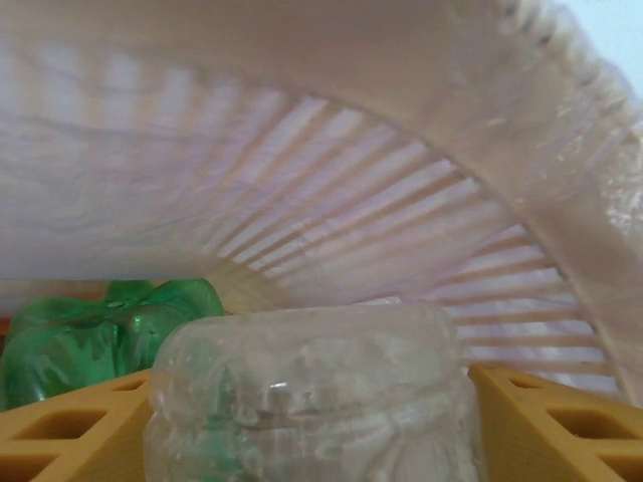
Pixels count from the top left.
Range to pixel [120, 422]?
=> Approximately 7 cm
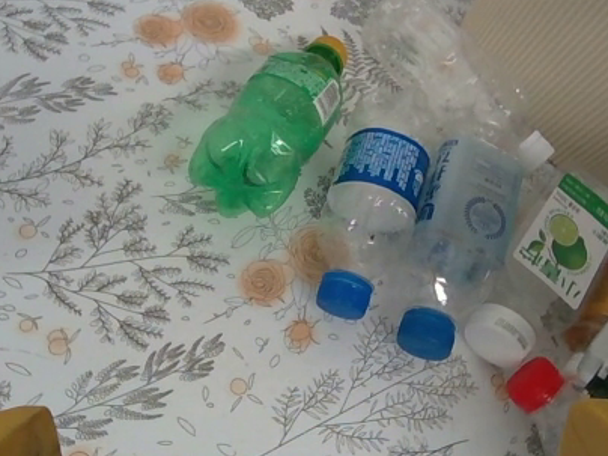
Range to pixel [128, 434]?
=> Approximately 31 cm
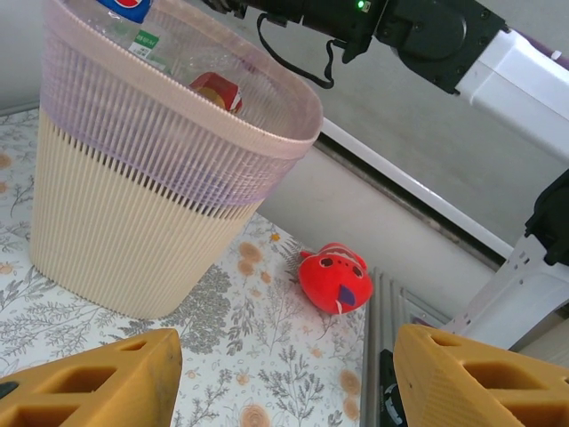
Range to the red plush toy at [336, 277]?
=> Approximately 56 cm
